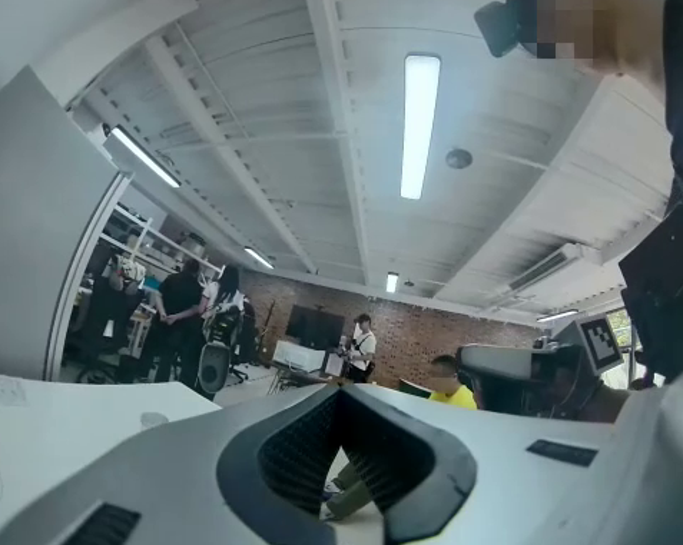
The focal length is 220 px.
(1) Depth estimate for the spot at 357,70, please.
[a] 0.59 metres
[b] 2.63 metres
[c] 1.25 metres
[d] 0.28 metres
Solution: [c]
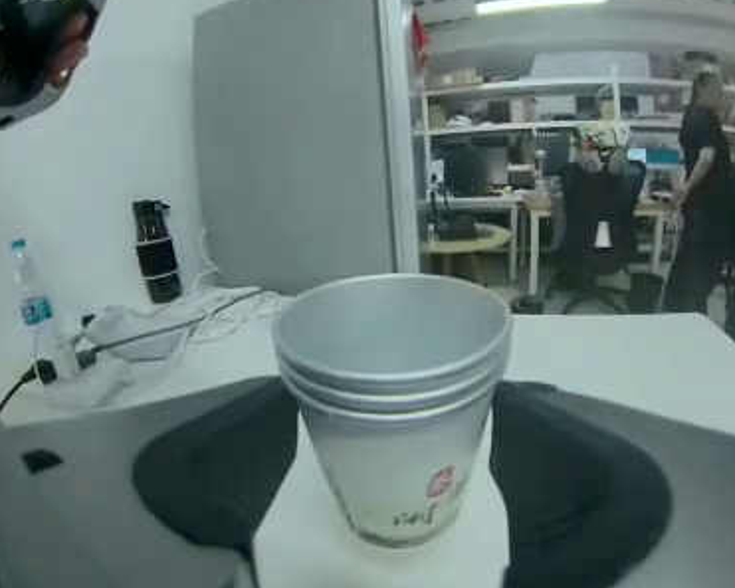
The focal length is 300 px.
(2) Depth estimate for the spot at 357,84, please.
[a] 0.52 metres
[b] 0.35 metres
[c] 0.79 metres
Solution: [a]
